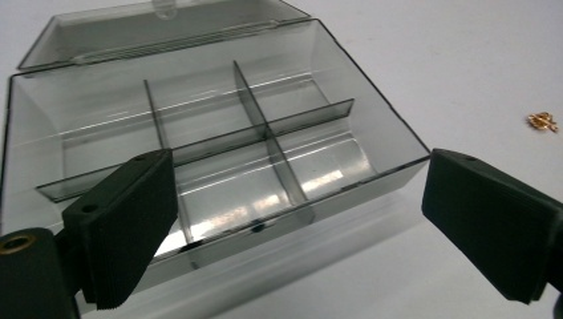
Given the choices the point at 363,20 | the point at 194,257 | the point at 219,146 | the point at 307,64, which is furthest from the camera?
the point at 363,20

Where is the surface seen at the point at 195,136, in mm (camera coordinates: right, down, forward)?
(-56, -15, 190)

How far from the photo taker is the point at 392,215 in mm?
170

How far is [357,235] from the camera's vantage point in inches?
6.37

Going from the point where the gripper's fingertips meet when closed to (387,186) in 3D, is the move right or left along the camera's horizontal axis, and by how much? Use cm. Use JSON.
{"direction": "right", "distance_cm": 4.5}

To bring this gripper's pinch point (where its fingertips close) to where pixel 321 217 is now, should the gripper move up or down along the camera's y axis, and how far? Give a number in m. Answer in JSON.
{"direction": "down", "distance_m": 0.022}

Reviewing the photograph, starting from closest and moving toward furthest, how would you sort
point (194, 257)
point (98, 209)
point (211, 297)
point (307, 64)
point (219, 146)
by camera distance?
1. point (98, 209)
2. point (194, 257)
3. point (211, 297)
4. point (219, 146)
5. point (307, 64)

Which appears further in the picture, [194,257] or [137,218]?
[194,257]

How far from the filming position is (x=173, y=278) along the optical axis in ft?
0.432

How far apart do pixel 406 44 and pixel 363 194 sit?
189mm

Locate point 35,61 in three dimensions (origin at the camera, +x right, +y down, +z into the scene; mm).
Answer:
(-148, -59, 172)

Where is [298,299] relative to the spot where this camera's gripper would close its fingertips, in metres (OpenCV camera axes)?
(-0.001, 0.062, 0.028)

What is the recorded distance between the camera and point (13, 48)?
0.733 ft

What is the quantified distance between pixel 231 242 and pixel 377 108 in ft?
0.355

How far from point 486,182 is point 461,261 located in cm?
10.7

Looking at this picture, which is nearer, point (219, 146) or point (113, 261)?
point (113, 261)

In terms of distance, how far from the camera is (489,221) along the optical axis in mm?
75

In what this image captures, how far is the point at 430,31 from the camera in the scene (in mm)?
279

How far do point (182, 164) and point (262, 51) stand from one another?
9.7 centimetres

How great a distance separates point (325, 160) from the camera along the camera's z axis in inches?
7.36

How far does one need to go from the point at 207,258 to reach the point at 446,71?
0.244 metres

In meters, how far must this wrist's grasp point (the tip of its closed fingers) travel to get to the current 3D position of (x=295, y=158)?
0.072

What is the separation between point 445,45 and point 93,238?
30.9cm

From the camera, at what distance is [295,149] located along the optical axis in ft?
0.621

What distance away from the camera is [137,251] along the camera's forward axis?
7.3 centimetres

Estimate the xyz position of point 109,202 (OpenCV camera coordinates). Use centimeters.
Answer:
(-3.9, 1.0, 6.5)
